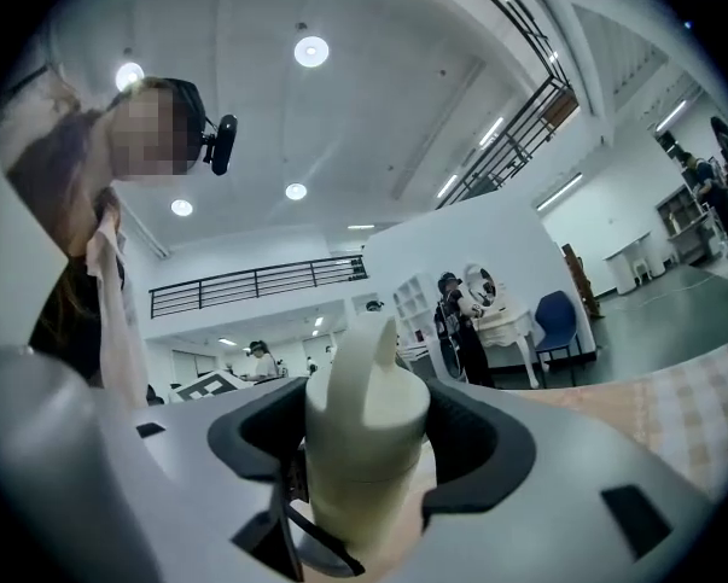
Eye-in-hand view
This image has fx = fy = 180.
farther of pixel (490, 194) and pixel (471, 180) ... pixel (471, 180)
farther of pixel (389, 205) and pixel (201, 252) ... pixel (389, 205)
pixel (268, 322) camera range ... 4.52 m
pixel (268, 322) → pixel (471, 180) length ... 6.11 m
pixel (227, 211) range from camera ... 4.47 m
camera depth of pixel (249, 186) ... 4.15 m
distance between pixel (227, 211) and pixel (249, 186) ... 1.10 m
